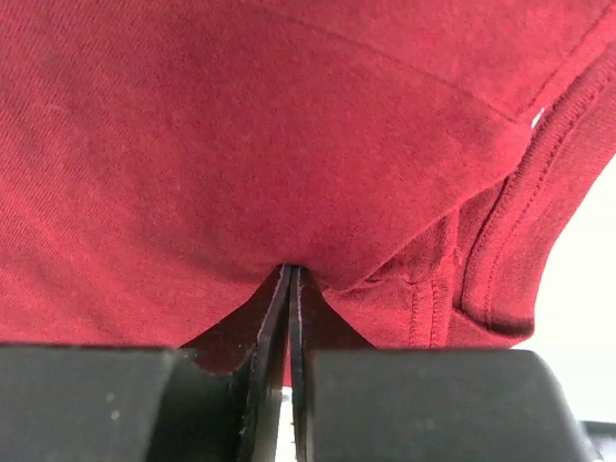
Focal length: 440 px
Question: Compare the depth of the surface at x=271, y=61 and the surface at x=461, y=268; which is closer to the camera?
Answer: surface at x=271, y=61

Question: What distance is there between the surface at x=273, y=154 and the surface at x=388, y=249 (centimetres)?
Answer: 4

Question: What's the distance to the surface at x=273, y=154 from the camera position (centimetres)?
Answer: 11

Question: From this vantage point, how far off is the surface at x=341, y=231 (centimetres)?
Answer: 13

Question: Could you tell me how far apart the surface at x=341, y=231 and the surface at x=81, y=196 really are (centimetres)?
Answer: 8

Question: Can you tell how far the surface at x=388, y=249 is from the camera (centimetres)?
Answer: 13

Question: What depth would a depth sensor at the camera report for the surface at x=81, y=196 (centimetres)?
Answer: 12

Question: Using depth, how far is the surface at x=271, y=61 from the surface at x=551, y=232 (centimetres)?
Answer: 10

